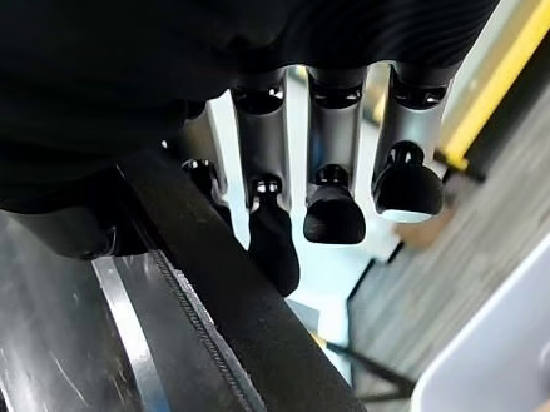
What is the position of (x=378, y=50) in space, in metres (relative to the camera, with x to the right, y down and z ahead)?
(0.020, -0.029, 0.079)

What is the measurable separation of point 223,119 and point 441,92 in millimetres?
61

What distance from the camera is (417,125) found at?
0.103 metres

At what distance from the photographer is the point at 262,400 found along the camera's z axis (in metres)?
0.071

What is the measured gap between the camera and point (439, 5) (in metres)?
0.070

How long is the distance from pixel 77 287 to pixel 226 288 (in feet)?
0.214

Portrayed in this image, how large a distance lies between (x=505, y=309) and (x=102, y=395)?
382 millimetres

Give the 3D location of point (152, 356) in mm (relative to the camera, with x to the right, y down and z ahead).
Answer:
(-30, 37, 96)

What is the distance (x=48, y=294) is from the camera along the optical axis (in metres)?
0.137

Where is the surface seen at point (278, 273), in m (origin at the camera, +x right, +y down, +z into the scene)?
(0.001, 0.018, 0.106)

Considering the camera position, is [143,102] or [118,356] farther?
[118,356]

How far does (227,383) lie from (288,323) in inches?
0.72

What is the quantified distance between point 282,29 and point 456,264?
1167 mm

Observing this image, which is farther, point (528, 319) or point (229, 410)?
point (528, 319)

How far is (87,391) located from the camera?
0.120m

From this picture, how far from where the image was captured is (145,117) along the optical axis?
2.73 inches

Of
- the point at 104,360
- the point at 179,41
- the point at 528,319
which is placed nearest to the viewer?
the point at 179,41

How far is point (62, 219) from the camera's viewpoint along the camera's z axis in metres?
0.090

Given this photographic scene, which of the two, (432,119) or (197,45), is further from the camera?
(432,119)

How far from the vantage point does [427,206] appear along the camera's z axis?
0.106 metres

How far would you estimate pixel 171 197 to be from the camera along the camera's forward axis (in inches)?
3.91

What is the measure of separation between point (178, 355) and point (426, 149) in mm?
83

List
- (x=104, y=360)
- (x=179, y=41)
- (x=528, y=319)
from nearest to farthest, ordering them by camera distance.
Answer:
(x=179, y=41) < (x=104, y=360) < (x=528, y=319)
